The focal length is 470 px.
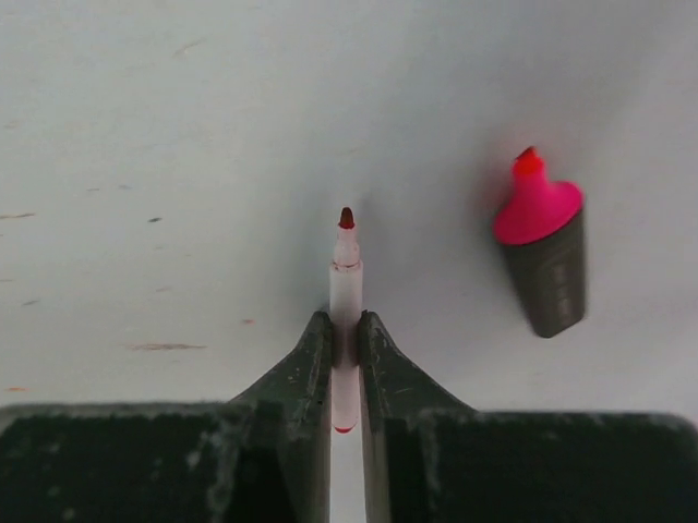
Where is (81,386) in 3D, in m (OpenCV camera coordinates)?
(-0.078, 0.037, 0.136)

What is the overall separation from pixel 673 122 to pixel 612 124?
25 mm

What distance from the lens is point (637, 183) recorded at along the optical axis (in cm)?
15.7

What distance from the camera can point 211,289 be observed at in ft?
0.417

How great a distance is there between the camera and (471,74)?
0.109 meters

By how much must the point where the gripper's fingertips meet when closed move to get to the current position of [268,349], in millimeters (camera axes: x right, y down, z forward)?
(-25, 10, 3)

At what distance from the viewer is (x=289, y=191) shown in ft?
0.375

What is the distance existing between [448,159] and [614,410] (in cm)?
27.9

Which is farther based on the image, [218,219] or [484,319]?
[484,319]

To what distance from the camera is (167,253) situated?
11.5 cm

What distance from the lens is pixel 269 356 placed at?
155 mm

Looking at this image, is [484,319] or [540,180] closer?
[540,180]

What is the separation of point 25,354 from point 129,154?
6.6 cm

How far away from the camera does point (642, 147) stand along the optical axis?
0.146 meters

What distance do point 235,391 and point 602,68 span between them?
5.81 inches

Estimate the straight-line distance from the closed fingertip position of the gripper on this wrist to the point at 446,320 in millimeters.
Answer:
46

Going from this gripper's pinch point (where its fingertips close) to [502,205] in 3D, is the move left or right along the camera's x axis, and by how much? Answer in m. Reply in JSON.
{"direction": "right", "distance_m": 0.047}

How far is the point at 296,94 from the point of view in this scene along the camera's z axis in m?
0.098

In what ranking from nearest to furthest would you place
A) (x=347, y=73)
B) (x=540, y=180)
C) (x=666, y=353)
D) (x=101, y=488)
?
(x=101, y=488), (x=347, y=73), (x=540, y=180), (x=666, y=353)

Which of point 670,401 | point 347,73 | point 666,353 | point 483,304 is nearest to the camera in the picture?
point 347,73

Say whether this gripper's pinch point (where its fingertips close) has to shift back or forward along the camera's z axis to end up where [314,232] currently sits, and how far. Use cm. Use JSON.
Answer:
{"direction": "back", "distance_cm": 2.4}

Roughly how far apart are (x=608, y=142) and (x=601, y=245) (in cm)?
5.1

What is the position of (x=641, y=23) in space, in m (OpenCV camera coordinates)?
(0.072, -0.059, 0.115)

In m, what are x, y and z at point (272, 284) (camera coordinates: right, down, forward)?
(-0.022, 0.007, 0.134)

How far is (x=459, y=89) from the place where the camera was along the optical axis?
4.36 inches

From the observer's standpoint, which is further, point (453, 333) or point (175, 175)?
point (453, 333)

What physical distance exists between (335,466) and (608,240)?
5.53 inches
